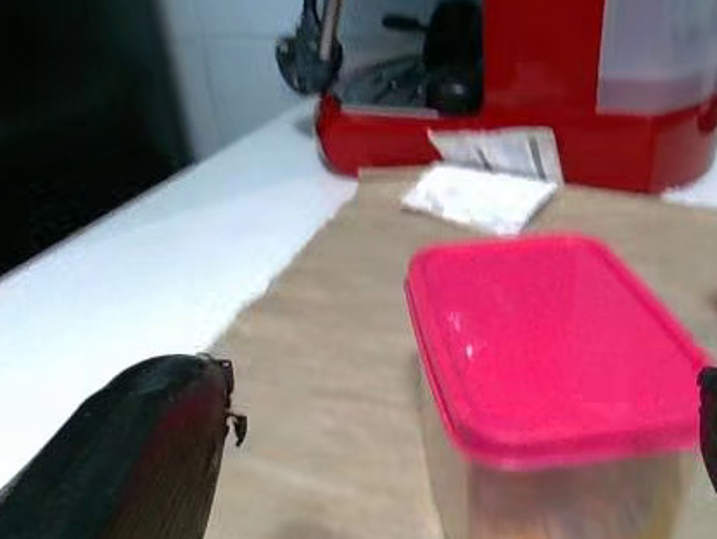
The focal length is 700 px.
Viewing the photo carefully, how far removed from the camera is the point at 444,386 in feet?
0.50

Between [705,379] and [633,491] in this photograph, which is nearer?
[705,379]

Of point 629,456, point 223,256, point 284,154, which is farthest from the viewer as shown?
point 284,154

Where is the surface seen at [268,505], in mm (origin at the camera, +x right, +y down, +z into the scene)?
(-27, 72, 210)

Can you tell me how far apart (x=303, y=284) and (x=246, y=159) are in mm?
201

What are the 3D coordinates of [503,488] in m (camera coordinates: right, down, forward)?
(0.032, 0.049, 0.152)

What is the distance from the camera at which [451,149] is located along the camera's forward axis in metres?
0.42

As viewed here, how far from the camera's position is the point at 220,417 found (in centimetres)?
9.8

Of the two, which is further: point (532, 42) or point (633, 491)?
point (532, 42)

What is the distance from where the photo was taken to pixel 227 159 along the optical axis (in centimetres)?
51.3

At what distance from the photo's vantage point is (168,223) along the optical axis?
0.42m

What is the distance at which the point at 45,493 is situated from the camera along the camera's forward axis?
62 millimetres

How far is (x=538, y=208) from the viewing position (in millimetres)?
382

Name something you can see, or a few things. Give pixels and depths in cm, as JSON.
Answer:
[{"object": "pink-lidded container", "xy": [546, 396], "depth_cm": 14.5}]

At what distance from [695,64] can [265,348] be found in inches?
11.06

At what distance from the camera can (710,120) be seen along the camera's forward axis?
0.41 m

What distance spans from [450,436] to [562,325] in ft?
0.14

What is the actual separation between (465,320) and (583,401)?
4.0 cm
